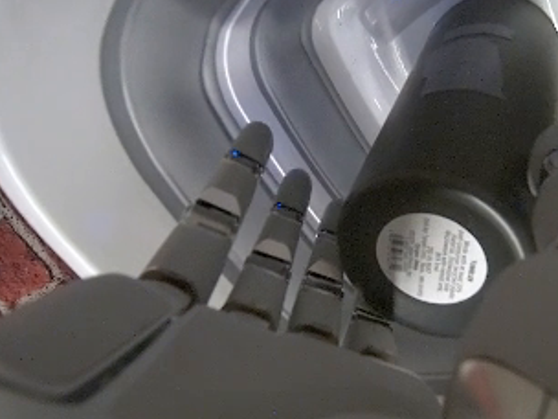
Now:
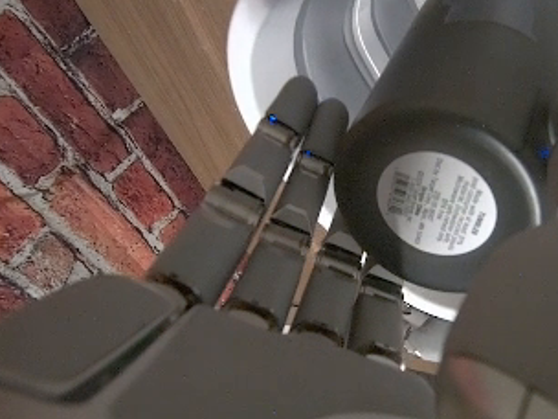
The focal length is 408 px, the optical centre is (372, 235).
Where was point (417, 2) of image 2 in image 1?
[322, 57]
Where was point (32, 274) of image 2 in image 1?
out of view
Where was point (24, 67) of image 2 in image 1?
out of view
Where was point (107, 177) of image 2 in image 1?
out of view
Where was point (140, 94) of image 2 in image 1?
hidden
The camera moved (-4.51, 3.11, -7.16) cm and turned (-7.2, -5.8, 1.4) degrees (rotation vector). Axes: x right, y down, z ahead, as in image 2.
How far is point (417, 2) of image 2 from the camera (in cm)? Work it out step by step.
Same point in image 1: (322, 57)
Lens distortion: small, but non-square pixels can throw off triangulation
Estimated depth ~ 32.2 cm
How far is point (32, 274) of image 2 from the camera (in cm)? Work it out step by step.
Same point in image 1: out of view, so can't triangulate
Estimated depth ~ 47.4 cm
